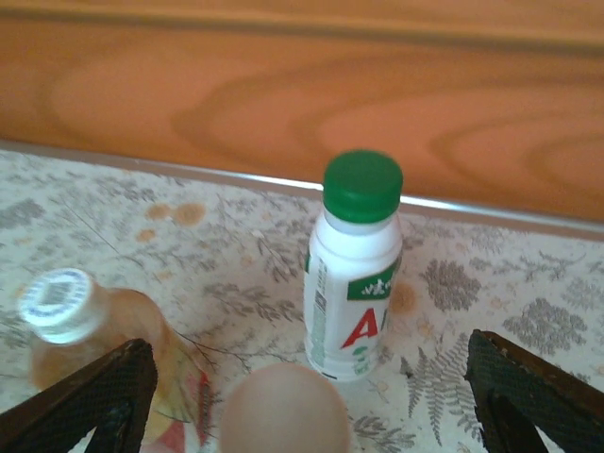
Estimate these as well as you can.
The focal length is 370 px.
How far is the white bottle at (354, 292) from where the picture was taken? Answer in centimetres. 21.1 centimetres
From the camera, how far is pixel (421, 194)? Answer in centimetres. 47.8 centimetres
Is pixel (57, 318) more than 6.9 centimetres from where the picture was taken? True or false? True
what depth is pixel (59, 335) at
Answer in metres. 0.156 metres
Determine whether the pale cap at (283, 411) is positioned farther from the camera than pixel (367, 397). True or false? False
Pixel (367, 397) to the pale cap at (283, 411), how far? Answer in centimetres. 22.2 centimetres
